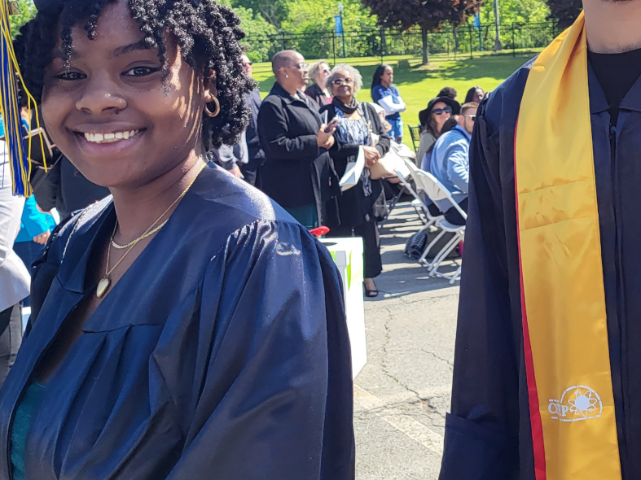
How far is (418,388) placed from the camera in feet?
17.0

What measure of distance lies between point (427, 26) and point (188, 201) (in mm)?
28962

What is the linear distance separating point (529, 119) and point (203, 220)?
28.0 inches

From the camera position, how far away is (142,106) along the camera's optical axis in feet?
5.29

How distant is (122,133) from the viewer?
1627 mm

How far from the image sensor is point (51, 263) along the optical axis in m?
1.98

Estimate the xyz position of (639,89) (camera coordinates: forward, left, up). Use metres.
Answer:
(1.58, -0.64, 0.30)

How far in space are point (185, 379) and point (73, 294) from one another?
44 centimetres

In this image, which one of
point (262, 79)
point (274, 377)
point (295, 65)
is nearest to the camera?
point (274, 377)

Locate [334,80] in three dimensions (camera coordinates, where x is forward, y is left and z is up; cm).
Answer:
(767, -12, 146)

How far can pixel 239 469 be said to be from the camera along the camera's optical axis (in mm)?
1400

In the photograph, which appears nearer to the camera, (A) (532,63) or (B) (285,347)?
(B) (285,347)

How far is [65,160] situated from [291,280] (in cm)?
389

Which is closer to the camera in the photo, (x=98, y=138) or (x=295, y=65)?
(x=98, y=138)

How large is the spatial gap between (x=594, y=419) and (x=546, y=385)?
0.12 metres

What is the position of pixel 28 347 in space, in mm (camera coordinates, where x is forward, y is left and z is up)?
(1770, 547, -195)

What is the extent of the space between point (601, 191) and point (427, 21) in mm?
28674

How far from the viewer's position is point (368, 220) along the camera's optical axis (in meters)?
7.63

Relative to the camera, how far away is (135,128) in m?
1.63

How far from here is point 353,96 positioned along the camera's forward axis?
7732mm

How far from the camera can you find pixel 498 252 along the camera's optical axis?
1877mm

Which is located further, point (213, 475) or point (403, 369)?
point (403, 369)

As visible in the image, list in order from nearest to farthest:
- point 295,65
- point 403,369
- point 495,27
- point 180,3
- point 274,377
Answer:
point 274,377 < point 180,3 < point 403,369 < point 295,65 < point 495,27
